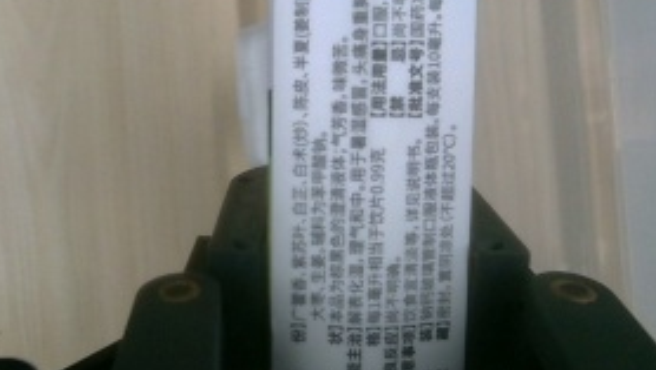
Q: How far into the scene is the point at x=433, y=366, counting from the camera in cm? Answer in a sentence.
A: From where the picture was taken, the point at x=433, y=366 is about 7.6 centimetres away.
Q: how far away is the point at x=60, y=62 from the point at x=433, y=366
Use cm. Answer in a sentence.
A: A string stretched from the point at x=433, y=366 to the point at x=60, y=62 would measure 28.6 centimetres.
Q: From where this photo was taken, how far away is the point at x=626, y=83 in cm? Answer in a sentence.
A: Along the camera's viewing axis, the point at x=626, y=83 is 34.7 centimetres out.
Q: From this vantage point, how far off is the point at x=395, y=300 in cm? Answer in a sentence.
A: The point at x=395, y=300 lies at roughly 7.5 centimetres from the camera.
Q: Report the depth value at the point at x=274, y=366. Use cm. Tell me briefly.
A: The point at x=274, y=366 is at a depth of 7.5 centimetres.
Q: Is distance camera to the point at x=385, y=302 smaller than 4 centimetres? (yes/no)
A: no
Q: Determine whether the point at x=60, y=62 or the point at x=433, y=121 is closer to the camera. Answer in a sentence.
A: The nearer to the camera, of the point at x=60, y=62 and the point at x=433, y=121, is the point at x=433, y=121.
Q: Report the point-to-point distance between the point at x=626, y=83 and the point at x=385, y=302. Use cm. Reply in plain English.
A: Straight-line distance, the point at x=626, y=83 to the point at x=385, y=302: 34.1 centimetres.
